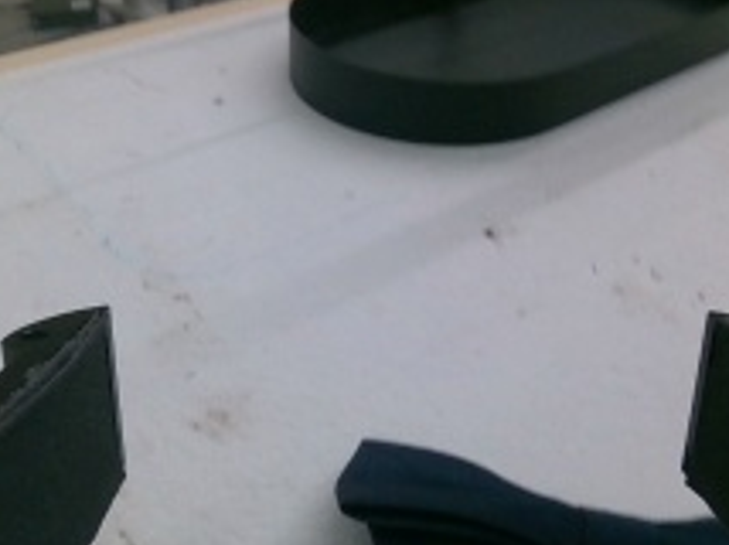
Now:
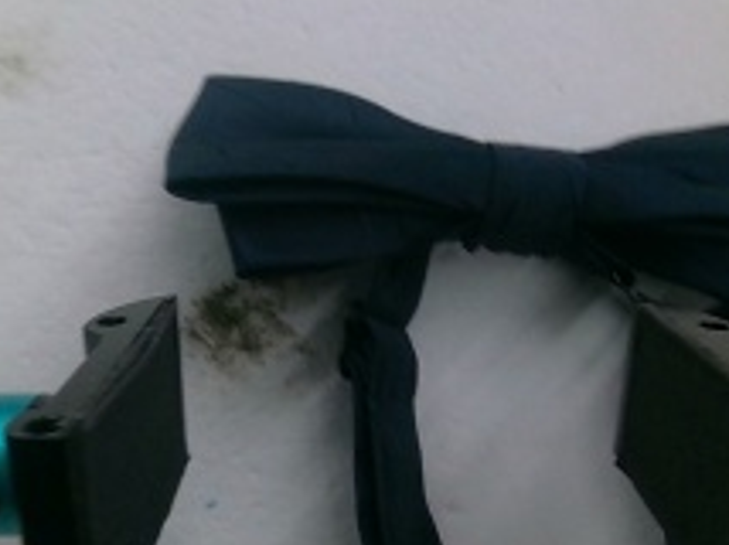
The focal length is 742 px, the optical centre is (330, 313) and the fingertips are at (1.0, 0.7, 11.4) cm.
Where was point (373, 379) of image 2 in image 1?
out of view
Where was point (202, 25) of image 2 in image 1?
[360, 404]
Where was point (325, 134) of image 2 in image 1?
[451, 486]
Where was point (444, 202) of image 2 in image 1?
out of view
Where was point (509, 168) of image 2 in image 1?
[596, 526]
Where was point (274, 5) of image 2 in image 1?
[414, 394]
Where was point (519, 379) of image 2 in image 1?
out of view
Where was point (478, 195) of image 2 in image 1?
[572, 543]
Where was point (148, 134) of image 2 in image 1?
[311, 478]
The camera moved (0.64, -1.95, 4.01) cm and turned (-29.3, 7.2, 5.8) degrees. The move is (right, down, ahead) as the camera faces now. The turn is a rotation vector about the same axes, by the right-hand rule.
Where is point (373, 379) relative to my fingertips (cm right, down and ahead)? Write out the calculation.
In image 1: out of view, so can't triangulate
Depth by eye ≈ 13.0 cm
Right of the camera = (x - centre x) × depth / focal length = (373 - 330) × 13.0 / 742 = 0.8 cm
Down from the camera = (y - centre y) × depth / focal length = (379 - 313) × 13.0 / 742 = 1.2 cm
Offset = (right, down, depth) - fingertips = (0.8, 1.2, 13.0) - (1.0, 0.7, 11.4) = (-0.2, 0.5, 1.6) cm
Between the fingers? maybe
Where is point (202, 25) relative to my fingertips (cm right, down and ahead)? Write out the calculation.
In image 1: (360, 404)
Lens distortion: small
Without the rotation = (360, 404) rotated by (29.3, -7.2, -5.8) degrees = (252, 10)
Disparity in x = 252 - 202 = 50 px
Pixels from centre = 252 - 330 = -78 px
Depth = (focal length × move right - pixels from centre × move ahead) / disparity = (742 × 0.64 - (-78) × 4.01) / 50 = (474.88 - (-312.78)) / 50 = 787.66 / 50 = 15.8 cm
Right of the camera = (x - centre x) × depth / focal length = (202 - 330) × 15.8 / 742 = -2.7 cm
Down from the camera = (y - centre y) × depth / focal length = (25 - 313) × 15.8 / 742 = -6.1 cm
Offset = (right, down, depth) - fingertips = (-2.7, -6.1, 15.8) - (1.0, 0.7, 11.4) = (-3.7, -6.8, 4.4) cm
Between the fingers? no
